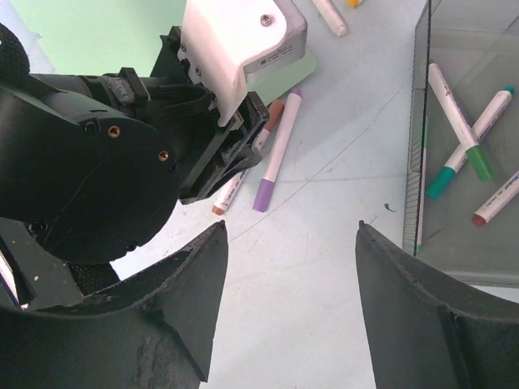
- lateral correction for the white marker seen at (516,184): right
- forward distance from fingertips along the approach axis to the white marker seen at (516,184): 11.7cm
